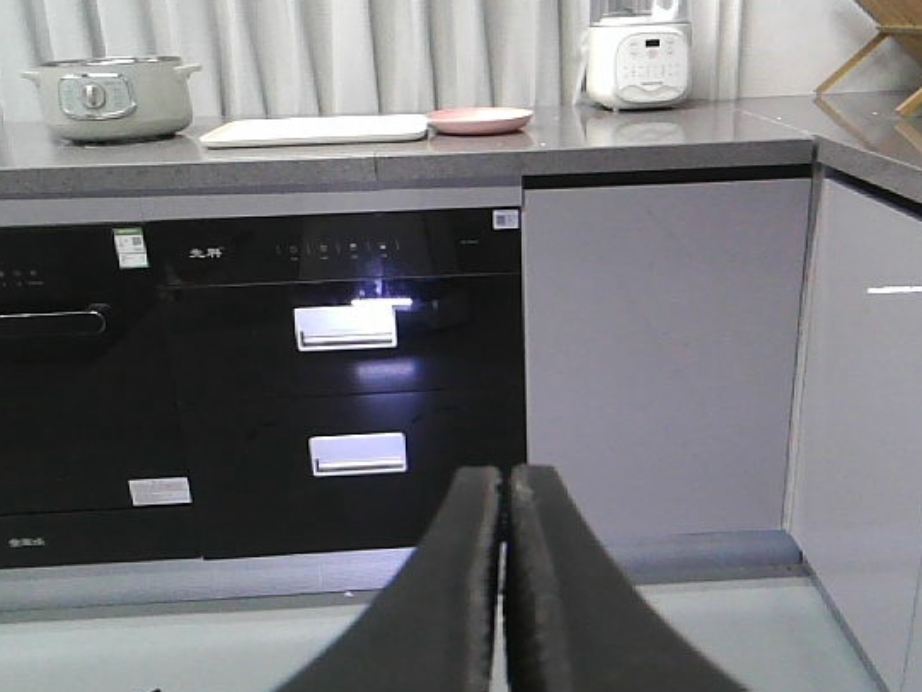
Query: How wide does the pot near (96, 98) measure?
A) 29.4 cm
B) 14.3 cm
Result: B)
